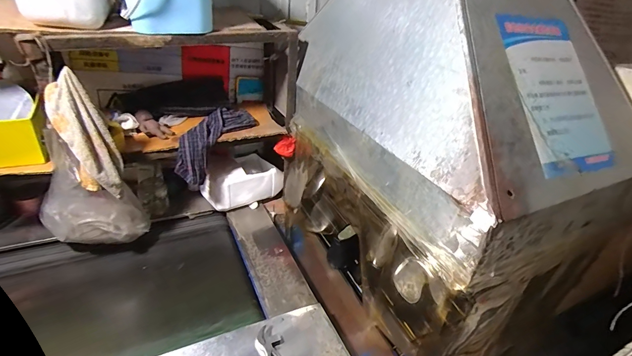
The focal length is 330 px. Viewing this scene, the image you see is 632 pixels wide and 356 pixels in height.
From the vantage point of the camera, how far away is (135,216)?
92.5 cm

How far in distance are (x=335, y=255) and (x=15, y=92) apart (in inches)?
36.43

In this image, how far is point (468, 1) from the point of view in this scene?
1.819 ft

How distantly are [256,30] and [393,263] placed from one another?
679 mm

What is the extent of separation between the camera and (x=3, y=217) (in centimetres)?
96.6

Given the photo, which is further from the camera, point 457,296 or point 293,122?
point 293,122

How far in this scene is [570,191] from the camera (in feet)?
1.729

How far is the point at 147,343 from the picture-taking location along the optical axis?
715mm

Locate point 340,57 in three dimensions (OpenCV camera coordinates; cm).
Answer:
(6.2, -30.3, 81.8)

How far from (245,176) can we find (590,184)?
2.901 ft

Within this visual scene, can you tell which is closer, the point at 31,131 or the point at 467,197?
the point at 467,197

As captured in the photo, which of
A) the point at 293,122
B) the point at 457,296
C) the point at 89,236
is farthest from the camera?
the point at 293,122

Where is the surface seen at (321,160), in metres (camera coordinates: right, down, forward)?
(0.015, -0.049, 0.929)

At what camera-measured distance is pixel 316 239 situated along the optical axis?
1.111 metres

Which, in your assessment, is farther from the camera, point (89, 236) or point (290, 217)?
point (290, 217)

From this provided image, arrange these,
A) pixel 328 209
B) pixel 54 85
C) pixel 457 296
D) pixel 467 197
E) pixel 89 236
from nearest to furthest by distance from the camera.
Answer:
pixel 467 197
pixel 457 296
pixel 54 85
pixel 89 236
pixel 328 209

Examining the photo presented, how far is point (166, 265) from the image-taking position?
2.918 feet

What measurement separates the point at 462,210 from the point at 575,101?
0.318 meters

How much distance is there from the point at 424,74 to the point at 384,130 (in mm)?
127

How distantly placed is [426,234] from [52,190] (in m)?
0.891

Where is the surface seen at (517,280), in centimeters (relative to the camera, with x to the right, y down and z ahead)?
(36.4, 18.5, 58.4)

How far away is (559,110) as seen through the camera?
0.565 metres

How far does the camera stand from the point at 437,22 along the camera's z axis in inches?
23.08
